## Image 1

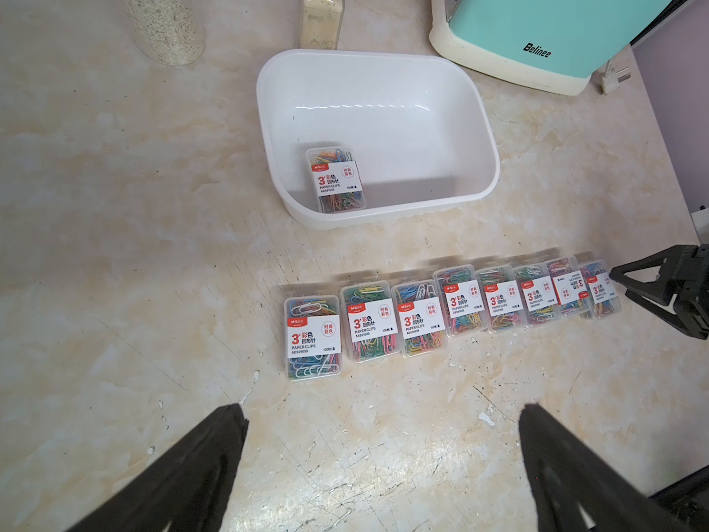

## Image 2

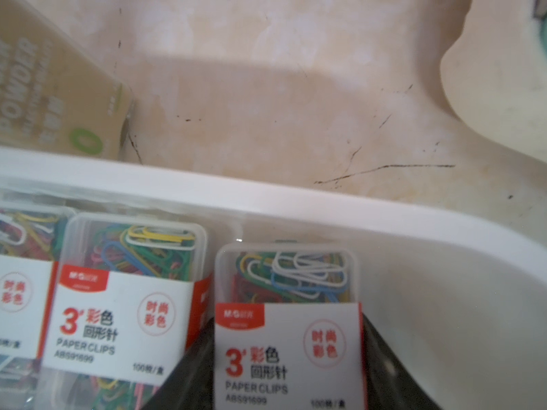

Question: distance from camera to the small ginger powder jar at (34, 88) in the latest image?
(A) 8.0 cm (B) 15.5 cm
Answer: A

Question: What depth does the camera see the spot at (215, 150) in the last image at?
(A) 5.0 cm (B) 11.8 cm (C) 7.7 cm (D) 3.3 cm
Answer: B

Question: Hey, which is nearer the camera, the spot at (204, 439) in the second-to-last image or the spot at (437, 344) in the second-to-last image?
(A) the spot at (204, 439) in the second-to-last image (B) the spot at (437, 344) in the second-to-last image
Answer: A

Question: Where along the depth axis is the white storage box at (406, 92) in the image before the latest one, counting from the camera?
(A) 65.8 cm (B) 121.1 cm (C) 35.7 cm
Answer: C

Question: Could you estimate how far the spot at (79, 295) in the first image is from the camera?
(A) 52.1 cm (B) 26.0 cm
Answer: B

